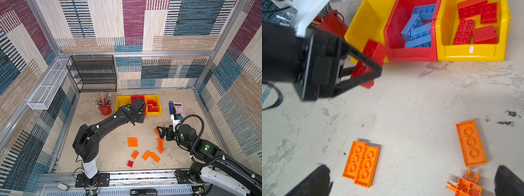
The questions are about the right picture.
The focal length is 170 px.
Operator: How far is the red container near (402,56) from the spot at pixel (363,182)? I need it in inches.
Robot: 9.7 inches
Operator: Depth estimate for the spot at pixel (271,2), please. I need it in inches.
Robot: 26.7 inches
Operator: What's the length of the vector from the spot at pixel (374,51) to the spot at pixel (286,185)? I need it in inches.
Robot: 14.8 inches
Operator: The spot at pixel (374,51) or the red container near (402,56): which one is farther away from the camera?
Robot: the red container near (402,56)
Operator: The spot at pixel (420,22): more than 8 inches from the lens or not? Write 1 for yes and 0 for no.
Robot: 1
